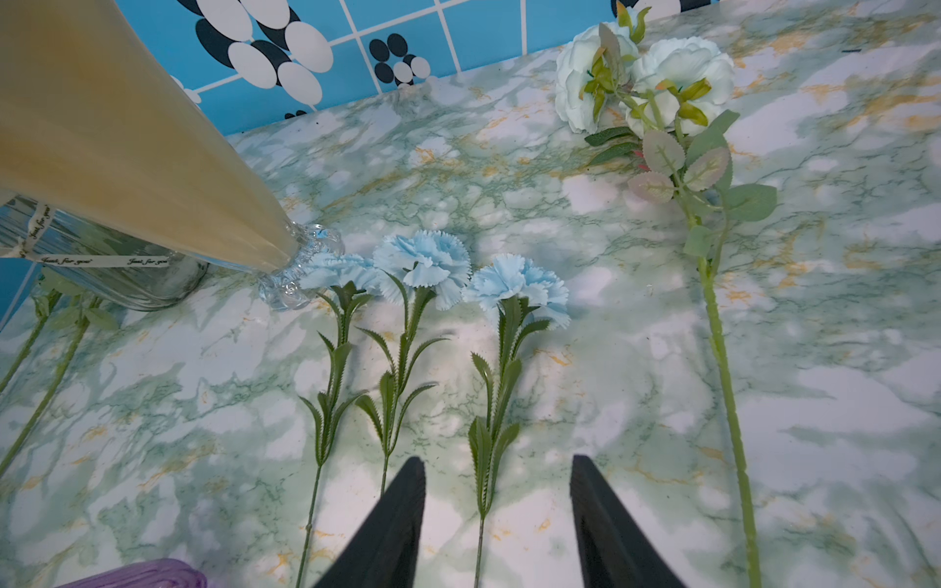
Suppose you drive the end effector forward by 20 inches. Would you still come up short of the blue peony spray located at (641, 76)? Answer: no
Is the blue peony spray located at (641, 76) left or right of the gripper, and by how much? Answer: 4.6 inches right
